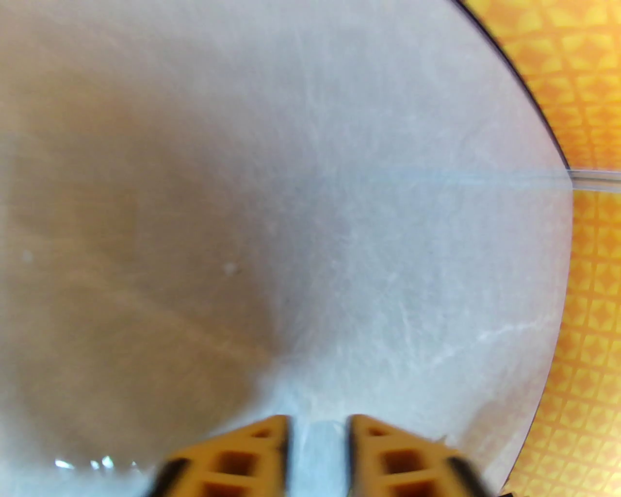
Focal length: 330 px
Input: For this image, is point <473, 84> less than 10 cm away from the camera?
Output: no
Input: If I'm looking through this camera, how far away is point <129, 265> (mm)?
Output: 73 mm
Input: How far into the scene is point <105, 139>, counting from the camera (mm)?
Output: 64 mm
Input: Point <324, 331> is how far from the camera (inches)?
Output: 4.4 in
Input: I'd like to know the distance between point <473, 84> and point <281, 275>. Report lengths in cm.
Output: 17.9 cm
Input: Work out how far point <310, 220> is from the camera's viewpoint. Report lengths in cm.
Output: 10.4 cm
